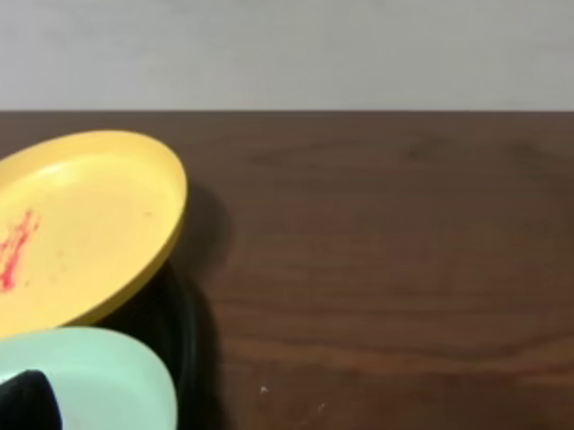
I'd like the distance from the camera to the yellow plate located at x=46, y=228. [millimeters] 422 millimeters.
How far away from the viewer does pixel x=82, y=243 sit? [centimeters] 40.6 centimeters.
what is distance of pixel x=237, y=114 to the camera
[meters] 0.626 meters.
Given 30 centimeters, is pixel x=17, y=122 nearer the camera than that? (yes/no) No.
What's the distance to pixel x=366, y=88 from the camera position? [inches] 23.0 inches.
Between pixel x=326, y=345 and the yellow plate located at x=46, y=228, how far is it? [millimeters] 206 millimeters.
